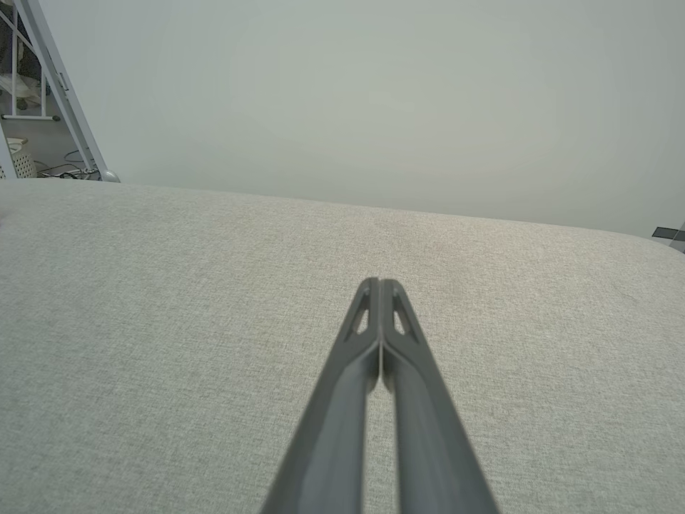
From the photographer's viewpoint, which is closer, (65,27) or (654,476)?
(654,476)

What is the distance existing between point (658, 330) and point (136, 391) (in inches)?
16.54

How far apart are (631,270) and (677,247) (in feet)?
1.12

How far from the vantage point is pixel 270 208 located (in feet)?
1.50

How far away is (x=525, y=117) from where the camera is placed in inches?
20.34

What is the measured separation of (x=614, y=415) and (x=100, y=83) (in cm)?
94.0

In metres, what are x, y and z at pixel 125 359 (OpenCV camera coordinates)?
(-0.157, 0.075, 0.263)

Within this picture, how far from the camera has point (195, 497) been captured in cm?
19.6

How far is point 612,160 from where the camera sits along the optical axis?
512 millimetres

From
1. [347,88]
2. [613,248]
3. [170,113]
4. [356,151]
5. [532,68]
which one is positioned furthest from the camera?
[170,113]

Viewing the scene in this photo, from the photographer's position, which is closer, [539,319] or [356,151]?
[539,319]

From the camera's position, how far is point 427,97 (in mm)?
544

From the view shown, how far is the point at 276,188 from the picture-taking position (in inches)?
29.07

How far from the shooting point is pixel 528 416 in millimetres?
223

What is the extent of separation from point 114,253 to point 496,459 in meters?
0.38

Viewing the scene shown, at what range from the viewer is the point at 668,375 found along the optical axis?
246 millimetres

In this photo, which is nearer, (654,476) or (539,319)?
(654,476)

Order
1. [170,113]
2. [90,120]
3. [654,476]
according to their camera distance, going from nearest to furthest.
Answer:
1. [654,476]
2. [170,113]
3. [90,120]

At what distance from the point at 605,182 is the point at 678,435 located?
455 millimetres

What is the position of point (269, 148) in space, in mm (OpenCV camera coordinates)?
(-140, -210, 685)

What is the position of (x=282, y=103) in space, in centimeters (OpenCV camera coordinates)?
(-10.6, -27.1, 62.4)

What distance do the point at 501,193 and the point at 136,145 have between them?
0.76m

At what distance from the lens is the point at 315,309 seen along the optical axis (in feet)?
0.98
